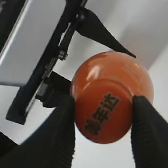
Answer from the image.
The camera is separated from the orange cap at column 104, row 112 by 0.112 m.
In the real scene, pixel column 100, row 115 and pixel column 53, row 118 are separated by 0.024 m, point to point.
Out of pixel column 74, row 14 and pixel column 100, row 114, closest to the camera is pixel column 100, row 114.
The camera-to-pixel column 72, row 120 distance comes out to 0.106 m.
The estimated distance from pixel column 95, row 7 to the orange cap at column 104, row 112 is 0.257 m.
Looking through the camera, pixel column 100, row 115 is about 0.112 m away.
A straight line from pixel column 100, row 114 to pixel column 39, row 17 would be 0.067 m long.
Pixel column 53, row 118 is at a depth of 0.097 m.
